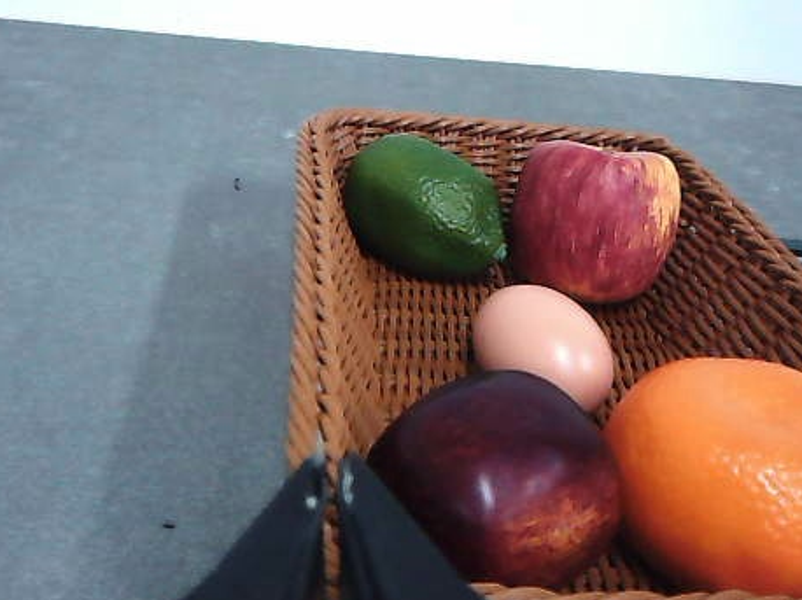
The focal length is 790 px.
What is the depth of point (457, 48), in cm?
70.9
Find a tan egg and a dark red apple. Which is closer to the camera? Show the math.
Tan egg: at (543, 345), depth ≈ 27.9 cm
Dark red apple: at (501, 474), depth ≈ 19.8 cm
Depths: 19.8 < 27.9
Answer: dark red apple
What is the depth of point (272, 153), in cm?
50.6
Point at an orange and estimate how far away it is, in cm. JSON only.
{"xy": [746, 474], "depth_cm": 20.7}
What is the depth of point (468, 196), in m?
0.35
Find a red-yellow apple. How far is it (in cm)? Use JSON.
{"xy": [596, 217], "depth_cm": 33.1}
